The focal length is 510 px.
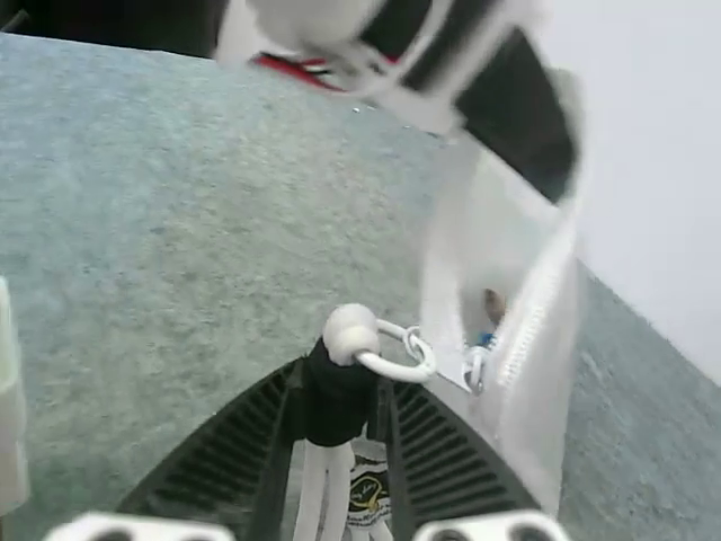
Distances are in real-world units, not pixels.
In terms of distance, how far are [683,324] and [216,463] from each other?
471 millimetres

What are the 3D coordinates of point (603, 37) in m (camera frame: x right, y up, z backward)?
(0.208, 0.209, -0.455)

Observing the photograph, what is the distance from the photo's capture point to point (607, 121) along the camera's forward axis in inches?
18.35

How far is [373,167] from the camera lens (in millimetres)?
489

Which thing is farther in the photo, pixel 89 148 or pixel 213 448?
pixel 89 148

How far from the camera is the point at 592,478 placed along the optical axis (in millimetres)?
295

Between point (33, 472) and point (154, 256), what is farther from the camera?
point (154, 256)

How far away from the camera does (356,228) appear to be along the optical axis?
40.5cm

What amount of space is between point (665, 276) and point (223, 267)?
0.381 metres

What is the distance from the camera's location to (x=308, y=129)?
49.7 cm

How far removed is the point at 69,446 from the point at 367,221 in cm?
26.1

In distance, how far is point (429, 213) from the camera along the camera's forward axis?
0.457m

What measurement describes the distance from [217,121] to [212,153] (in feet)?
0.173

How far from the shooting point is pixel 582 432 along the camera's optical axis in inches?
12.60

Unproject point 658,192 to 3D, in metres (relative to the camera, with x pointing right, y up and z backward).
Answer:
(0.252, 0.069, -0.446)

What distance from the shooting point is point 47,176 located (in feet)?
1.100

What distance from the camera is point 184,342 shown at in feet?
0.907

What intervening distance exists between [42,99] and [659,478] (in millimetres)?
511

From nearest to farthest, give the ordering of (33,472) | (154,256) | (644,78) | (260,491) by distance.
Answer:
(260,491) < (33,472) < (154,256) < (644,78)

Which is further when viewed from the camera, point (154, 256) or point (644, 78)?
point (644, 78)

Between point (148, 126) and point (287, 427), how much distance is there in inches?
14.60

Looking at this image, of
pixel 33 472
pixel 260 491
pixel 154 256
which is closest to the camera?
pixel 260 491

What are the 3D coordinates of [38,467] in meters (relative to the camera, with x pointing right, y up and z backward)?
(-0.139, -0.082, -0.213)
